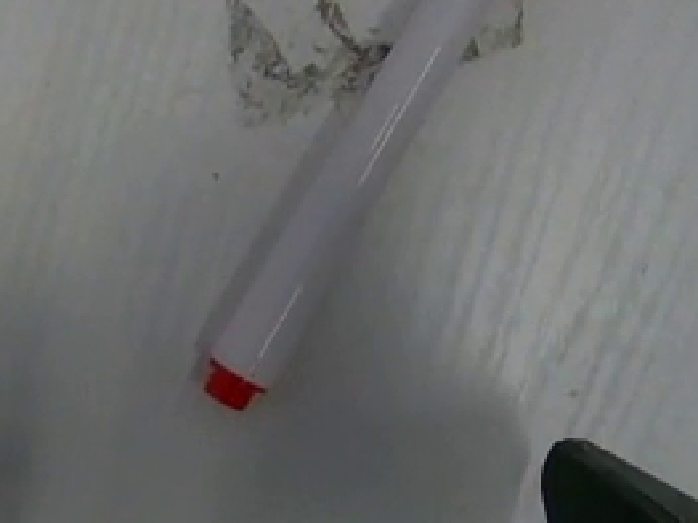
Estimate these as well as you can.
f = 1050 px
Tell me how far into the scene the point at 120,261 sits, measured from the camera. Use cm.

15.3 cm

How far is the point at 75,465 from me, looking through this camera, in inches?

6.0 in

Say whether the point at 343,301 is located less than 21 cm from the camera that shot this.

yes

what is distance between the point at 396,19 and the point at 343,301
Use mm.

43 mm

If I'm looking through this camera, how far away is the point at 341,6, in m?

0.157 m

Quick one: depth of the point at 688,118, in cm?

16.6 cm

